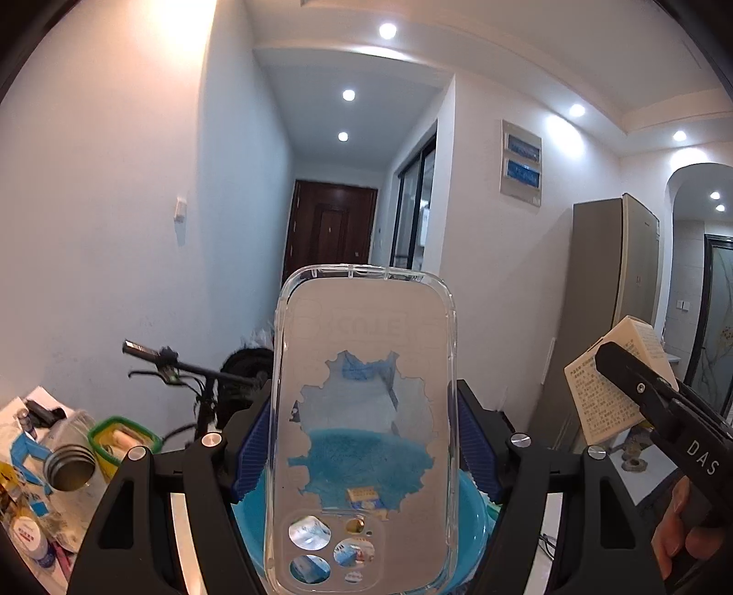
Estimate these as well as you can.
**Question:** Which is nearer to the camera, would you say: the point at <244, 466> or the point at <436, 198>?
**Answer:** The point at <244, 466>.

**Question:** Work out how far the point at <384, 549> is from the camera's viewpoint. A rough figure will do.
**Answer:** 8 centimeters.

**Question:** distance from camera to the point at <482, 316>? A rough figure will do.
**Answer:** 148 centimeters.

**Question:** Which lies at the greater depth: the point at <234, 271> or the point at <274, 460>?
**Answer:** The point at <234, 271>.

**Question:** Can you tell how far the point at <329, 396> is from the camera? A rough figure will do.
**Answer:** 10 centimeters.

**Question:** The point at <274, 460> to the point at <234, 271>, how far? A rough figure will do.
**Answer:** 201 centimeters.

